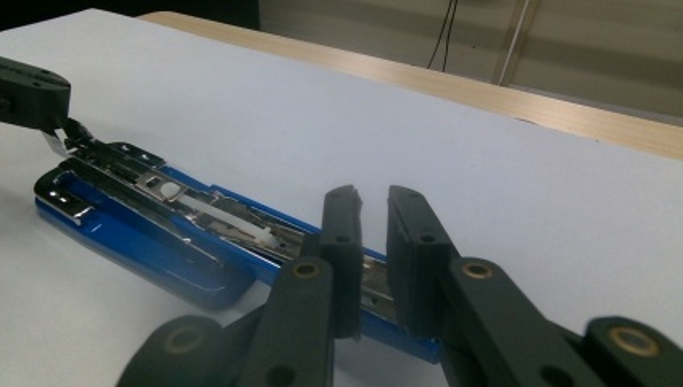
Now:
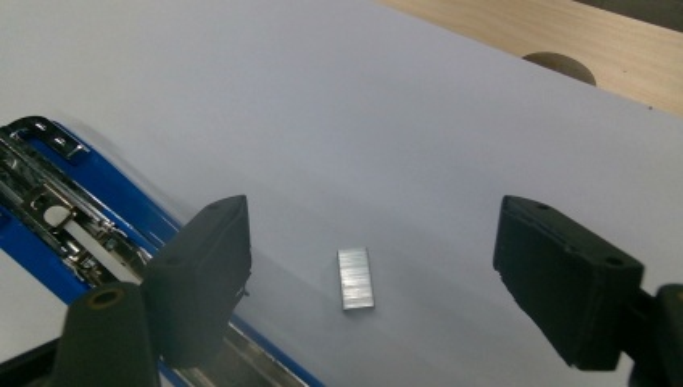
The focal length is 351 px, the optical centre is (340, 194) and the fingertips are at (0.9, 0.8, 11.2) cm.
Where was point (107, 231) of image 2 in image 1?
[219, 199]
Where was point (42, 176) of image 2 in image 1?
[148, 167]
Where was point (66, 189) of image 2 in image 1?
[172, 176]
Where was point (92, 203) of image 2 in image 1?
[193, 186]
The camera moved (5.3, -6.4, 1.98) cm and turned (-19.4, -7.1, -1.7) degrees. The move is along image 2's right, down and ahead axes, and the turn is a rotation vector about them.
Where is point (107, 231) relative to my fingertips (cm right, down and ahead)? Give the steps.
In image 1: (219, 199)
Lens distortion: small
With the camera's turn undone = (219, 199) rotated by (19.4, 7.1, 1.7) degrees = (263, 75)
Disparity in x = 263 − 107 = 156 px
Pixels from centre = 263 − 340 = -77 px
Depth = (focal length × move right − pixels from centre × move ahead) / disparity = (351 × 5.3 − (-77) × 1.98) / 156 = (1860.3 − (-152.46)) / 156 = 2012.76 / 156 = 12.9 cm
Right of the camera = (x − centre x) × depth / focal length = (107 − 340) × 12.9 / 351 = -8.6 cm
Down from the camera = (y − centre y) × depth / focal length = (231 − 194) × 12.9 / 351 = 1.4 cm
Offset = (right, down, depth) − fingertips = (-8.6, 1.4, 12.9) − (0.9, 0.8, 11.2) = (-9.5, 0.6, 1.7) cm
Would the fingertips close on that exact spot? no
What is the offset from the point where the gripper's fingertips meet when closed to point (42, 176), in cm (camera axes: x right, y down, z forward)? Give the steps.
In image 1: (148, 167)
Lens distortion: small
With the camera's turn undone = (148, 167) rotated by (19.4, 7.1, 1.7) degrees = (190, 39)
Disparity in x = 190 − 42 = 148 px
Pixels from centre = 190 − 340 = -150 px
Depth = (focal length × move right − pixels from centre × move ahead) / disparity = (351 × 5.3 − (-150) × 1.98) / 148 = (1860.3 − (-297)) / 148 = 2157.3 / 148 = 14.6 cm
Right of the camera = (x − centre x) × depth / focal length = (42 − 340) × 14.6 / 351 = -12.4 cm
Down from the camera = (y − centre y) × depth / focal length = (176 − 194) × 14.6 / 351 = -0.7 cm
Offset = (right, down, depth) − fingertips = (-12.4, -0.7, 14.6) − (0.9, 0.8, 11.2) = (-13.3, -1.5, 3.4) cm
Would the fingertips close on that exact spot? no
